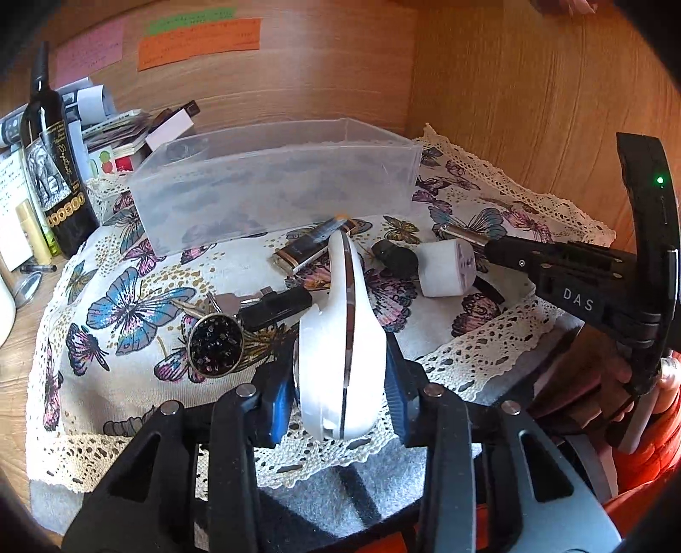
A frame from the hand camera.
point (444, 254) z-depth (mm): 151
point (446, 266)/point (520, 177) farther from lens: point (520, 177)
true distance point (520, 177) to point (501, 91) (mm): 143
